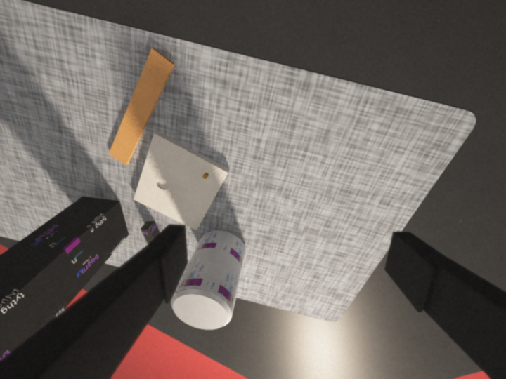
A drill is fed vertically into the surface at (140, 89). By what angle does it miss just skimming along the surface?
90 deg
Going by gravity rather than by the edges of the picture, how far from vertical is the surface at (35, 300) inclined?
0 deg
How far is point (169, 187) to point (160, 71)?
0.139 m
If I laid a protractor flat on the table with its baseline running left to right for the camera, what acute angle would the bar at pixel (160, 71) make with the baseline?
54 deg
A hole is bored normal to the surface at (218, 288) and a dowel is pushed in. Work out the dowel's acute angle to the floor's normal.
90 deg
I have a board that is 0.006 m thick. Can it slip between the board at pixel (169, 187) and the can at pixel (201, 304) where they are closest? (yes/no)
yes
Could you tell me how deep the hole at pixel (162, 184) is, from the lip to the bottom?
0.004 m
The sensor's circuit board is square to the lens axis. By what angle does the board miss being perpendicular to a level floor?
59 deg
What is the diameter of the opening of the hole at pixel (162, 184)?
0.017 m
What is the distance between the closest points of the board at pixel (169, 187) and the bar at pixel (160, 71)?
0.014 m
